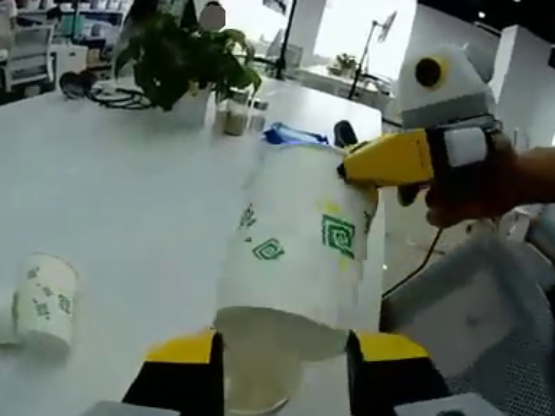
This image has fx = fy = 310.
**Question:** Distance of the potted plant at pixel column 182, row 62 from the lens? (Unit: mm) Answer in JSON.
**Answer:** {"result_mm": 631}

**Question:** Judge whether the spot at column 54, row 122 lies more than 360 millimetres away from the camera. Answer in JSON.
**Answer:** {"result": true}

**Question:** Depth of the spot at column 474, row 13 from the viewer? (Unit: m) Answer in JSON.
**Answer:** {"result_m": 3.850}

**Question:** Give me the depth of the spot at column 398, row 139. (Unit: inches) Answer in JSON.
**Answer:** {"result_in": 5.6}

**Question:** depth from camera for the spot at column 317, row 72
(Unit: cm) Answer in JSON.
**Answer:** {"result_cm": 359.3}

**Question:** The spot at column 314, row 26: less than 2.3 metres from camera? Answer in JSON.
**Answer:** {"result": false}

